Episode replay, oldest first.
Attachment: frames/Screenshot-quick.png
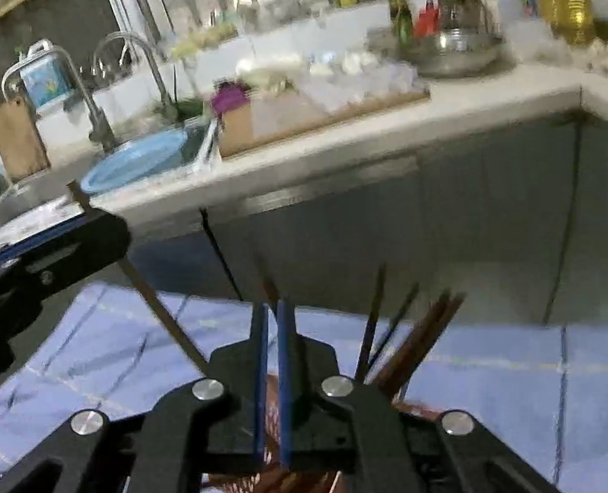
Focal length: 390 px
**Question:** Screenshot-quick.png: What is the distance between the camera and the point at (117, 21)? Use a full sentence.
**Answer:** The picture puts the point at (117, 21) at a depth of 91.7 cm.

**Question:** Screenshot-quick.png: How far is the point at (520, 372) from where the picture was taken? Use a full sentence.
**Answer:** The point at (520, 372) has a depth from the camera of 32.4 cm.

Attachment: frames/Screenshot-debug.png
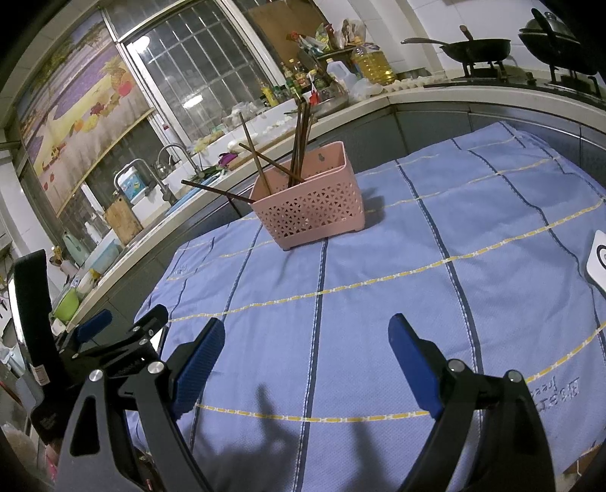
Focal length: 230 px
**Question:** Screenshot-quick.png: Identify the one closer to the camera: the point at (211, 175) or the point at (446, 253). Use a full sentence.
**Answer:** Of the point at (211, 175) and the point at (446, 253), the shallower in depth is the point at (211, 175).

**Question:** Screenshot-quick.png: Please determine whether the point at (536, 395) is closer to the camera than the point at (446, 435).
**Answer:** no

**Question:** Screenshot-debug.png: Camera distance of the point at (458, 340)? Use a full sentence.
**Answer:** Along the camera's viewing axis, the point at (458, 340) is 16.8 cm out.

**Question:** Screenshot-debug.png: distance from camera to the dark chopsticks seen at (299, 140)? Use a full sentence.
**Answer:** The dark chopsticks seen at (299, 140) lie at roughly 34.5 cm from the camera.

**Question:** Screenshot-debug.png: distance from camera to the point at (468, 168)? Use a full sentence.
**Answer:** Along the camera's viewing axis, the point at (468, 168) is 32.5 cm out.

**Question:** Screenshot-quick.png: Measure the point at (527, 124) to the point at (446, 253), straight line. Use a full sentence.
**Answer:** A straight line from the point at (527, 124) to the point at (446, 253) would be 29.8 cm long.

